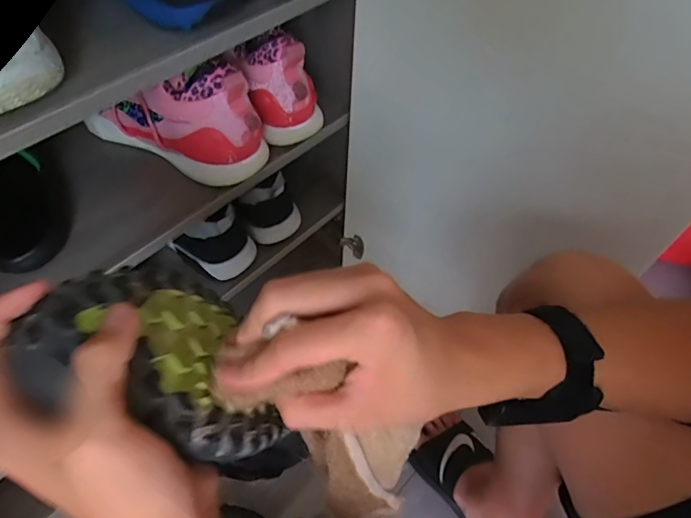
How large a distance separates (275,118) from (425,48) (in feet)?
0.62

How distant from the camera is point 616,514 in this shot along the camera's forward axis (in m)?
0.40

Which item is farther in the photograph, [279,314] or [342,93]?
[342,93]

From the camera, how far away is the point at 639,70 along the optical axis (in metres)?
0.41

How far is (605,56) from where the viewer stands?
0.41m

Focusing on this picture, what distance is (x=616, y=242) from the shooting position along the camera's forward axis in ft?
1.93

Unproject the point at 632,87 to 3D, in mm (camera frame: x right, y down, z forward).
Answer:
(261, -156, 429)

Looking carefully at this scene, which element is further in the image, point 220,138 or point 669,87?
point 220,138

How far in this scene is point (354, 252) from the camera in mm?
885

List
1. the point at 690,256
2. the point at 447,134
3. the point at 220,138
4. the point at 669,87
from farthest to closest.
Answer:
1. the point at 690,256
2. the point at 447,134
3. the point at 220,138
4. the point at 669,87

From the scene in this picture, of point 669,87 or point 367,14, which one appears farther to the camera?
point 367,14

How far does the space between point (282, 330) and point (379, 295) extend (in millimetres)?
52

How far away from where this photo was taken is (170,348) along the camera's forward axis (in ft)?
0.84

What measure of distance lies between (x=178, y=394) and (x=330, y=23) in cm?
50.5

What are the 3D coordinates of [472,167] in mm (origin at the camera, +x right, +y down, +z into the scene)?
(164, -119, 607)

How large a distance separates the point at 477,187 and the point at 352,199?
0.745 ft

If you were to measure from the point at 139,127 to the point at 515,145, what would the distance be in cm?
44.5

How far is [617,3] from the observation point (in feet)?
1.14

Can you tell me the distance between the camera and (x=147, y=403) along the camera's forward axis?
0.23m

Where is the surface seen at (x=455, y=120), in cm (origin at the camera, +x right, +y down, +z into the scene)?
(13.4, -16.8, 57.2)

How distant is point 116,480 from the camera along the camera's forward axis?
0.20 meters

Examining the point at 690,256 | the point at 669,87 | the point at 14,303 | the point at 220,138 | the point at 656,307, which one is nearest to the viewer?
the point at 14,303

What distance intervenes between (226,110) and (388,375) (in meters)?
0.37
